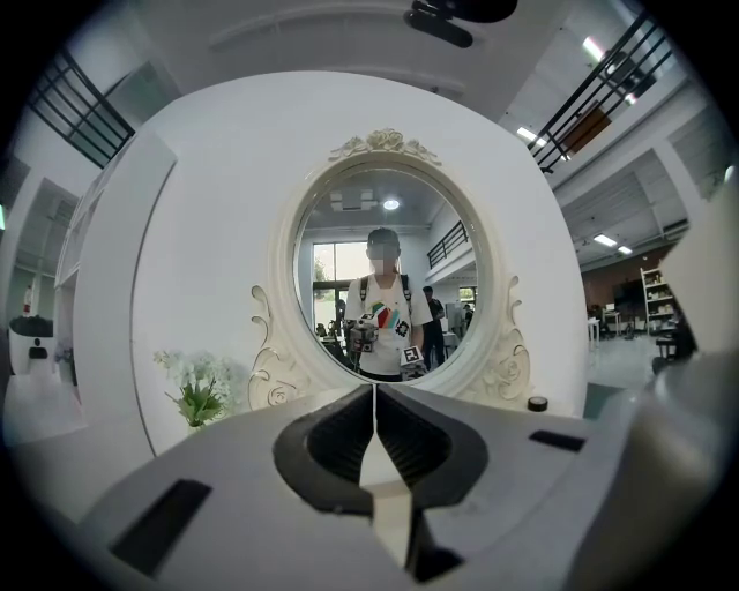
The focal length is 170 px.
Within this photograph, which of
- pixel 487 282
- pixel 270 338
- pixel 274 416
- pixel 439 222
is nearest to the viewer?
pixel 274 416

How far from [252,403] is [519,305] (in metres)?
0.651

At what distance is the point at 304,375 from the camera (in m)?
0.302

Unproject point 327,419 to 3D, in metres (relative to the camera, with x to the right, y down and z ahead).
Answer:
(-0.019, 0.053, 0.064)

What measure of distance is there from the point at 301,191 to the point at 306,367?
0.386m

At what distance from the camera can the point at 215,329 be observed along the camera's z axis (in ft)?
1.019

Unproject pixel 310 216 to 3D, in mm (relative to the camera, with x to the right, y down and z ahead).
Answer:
(-154, -200, 393)

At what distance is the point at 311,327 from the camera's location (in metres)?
0.348

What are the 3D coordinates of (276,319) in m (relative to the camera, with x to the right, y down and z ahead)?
(-0.185, 0.043, 0.309)

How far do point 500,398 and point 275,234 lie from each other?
0.637 m

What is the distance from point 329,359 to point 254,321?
0.172m

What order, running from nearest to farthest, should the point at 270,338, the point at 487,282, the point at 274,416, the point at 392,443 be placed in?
the point at 274,416 < the point at 392,443 < the point at 270,338 < the point at 487,282

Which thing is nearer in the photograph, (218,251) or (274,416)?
(274,416)

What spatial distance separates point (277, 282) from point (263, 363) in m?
0.166

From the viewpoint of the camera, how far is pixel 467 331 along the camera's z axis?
36.4 centimetres

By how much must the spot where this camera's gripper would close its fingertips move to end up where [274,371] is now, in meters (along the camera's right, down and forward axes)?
(-0.203, 0.095, 0.193)

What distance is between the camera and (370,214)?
430 millimetres

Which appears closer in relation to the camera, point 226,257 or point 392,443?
point 392,443

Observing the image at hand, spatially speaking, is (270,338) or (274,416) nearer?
(274,416)

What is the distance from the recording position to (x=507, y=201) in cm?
41.7

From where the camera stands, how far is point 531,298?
0.373 meters

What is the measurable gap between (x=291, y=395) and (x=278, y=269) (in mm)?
250

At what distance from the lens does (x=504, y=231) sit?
387 millimetres

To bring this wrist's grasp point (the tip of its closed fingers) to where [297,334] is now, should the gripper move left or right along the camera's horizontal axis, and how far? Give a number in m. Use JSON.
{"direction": "left", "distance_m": 0.148}

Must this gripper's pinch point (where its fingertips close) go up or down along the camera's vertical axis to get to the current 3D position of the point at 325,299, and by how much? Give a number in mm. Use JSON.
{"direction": "up", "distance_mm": 47}

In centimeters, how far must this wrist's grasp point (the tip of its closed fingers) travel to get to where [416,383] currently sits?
27.0

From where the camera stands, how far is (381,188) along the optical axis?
0.430 m
